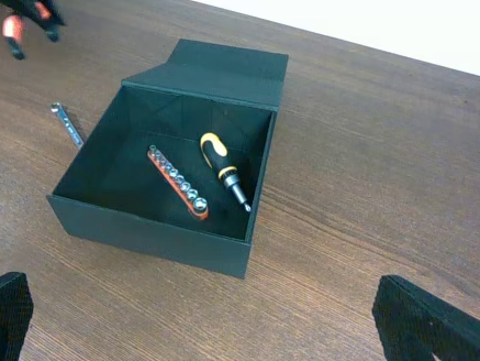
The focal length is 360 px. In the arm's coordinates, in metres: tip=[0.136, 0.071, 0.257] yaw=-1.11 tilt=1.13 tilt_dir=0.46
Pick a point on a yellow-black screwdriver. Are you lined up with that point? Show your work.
Yellow-black screwdriver: pixel (213, 150)
Going straight down, the gripper lands: below the picture
Error right in the picture ≈ 0.013 m
Error up in the picture ≈ 0.269 m
Picture right, in the arm's axes = (cos(yaw), sin(yaw)) = (cos(-1.11), sin(-1.11)) = (0.445, -0.896)
Picture up, in the arm's axes = (-sin(yaw), cos(yaw)) = (0.896, 0.445)
Move = error right × picture right + error up × picture up = 0.013 × (0.445, -0.896) + 0.269 × (0.896, 0.445) = (0.247, 0.108) m
New position = tip + move = (0.136, 0.071) + (0.247, 0.108) = (0.383, 0.179) m
Distance to move = √(0.247² + 0.108²) = 0.270 m
Lined up (within 0.02 m)? 0.270 ≥ 0.02, so no
